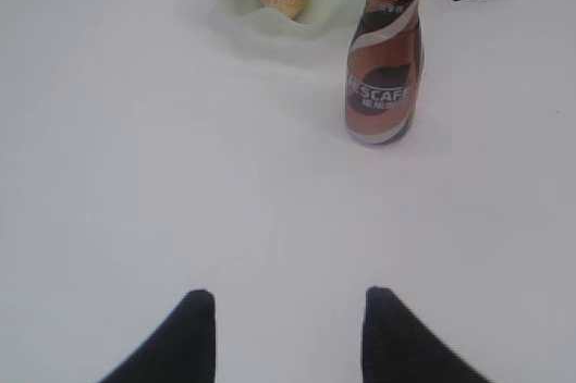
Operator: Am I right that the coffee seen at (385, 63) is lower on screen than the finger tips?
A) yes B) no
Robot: B) no
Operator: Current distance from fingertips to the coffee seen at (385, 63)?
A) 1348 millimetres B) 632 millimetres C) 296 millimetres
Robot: C) 296 millimetres
